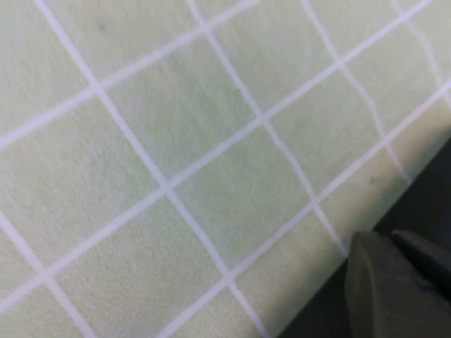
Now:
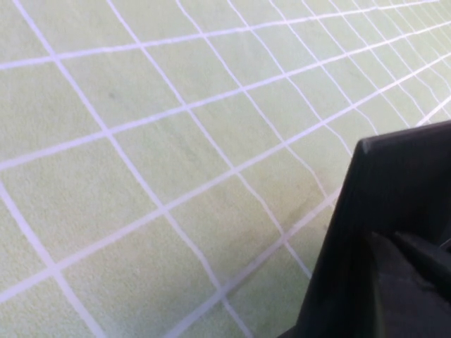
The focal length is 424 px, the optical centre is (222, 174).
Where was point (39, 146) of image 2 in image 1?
[16, 124]
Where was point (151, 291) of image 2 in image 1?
[148, 287]
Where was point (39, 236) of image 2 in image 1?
[24, 240]
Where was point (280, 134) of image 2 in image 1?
[334, 51]
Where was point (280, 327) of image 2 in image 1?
[293, 306]
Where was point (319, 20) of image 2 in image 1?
out of view
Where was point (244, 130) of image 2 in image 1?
[284, 54]
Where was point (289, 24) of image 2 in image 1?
out of view
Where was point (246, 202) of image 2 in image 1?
[273, 161]
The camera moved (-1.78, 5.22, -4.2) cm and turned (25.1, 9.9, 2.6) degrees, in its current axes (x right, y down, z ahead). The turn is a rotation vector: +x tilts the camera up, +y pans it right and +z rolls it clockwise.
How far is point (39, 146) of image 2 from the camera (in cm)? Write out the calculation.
Match in image 1: (16, 124)
Lens distortion: small
Without the rotation = (16, 124) rotated by (-25.1, -9.9, -2.6) degrees = (-98, 334)
Disparity in y = 334 - 146 = 188 px
Pixels from centre = 334 - 174 = 160 px
Depth = (focal length × move down - pixels from centre × move ahead) / disparity = (424 × 5.22 - 160 × (-4.2)) / 188 = (2213.28 - (-672)) / 188 = 2885.28 / 188 = 15.3 cm
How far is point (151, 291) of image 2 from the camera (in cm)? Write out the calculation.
Match in image 1: (148, 287)
Lens distortion: small
Without the rotation = (148, 287) rotated by (-25.1, -9.9, -2.6) degrees = (48, 552)
Disparity in y = 552 - 291 = 261 px
Pixels from centre = 552 - 174 = 378 px
Depth = (focal length × move down - pixels from centre × move ahead) / disparity = (424 × 5.22 - 378 × (-4.2)) / 261 = (2213.28 - (-1587.6)) / 261 = 3800.88 / 261 = 14.6 cm
